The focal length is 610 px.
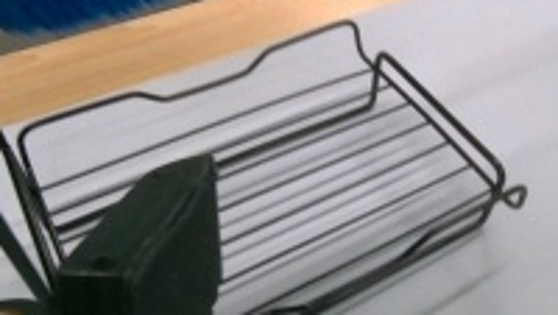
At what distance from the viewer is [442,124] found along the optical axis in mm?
370

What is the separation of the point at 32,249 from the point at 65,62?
17.2cm

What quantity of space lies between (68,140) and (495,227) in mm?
246

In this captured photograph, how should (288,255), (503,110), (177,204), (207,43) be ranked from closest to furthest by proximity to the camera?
(177,204), (288,255), (503,110), (207,43)

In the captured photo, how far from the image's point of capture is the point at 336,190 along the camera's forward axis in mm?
336

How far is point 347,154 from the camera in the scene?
0.354 meters

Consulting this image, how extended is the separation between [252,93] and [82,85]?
0.395ft

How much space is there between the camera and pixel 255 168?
34.8cm

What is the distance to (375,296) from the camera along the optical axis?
0.953 feet

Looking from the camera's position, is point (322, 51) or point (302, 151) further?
point (322, 51)

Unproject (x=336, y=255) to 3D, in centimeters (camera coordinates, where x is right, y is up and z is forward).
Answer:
(3.0, -5.0, 30.7)

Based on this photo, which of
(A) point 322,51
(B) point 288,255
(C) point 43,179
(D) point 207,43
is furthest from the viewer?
(D) point 207,43

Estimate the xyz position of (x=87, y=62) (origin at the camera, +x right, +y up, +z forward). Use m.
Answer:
(-0.132, 0.066, 0.441)

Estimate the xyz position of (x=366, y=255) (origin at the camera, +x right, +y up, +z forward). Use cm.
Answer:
(4.5, -5.0, 30.6)

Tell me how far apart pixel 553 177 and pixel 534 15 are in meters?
0.169

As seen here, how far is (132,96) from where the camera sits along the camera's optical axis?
37.9 centimetres

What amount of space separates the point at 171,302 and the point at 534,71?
386mm

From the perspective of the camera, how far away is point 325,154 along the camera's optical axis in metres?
0.354

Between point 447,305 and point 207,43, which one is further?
point 207,43

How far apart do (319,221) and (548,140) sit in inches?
6.13

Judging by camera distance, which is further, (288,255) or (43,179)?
(43,179)

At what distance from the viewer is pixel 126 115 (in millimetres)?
379

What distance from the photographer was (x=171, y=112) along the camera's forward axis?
1.246 ft
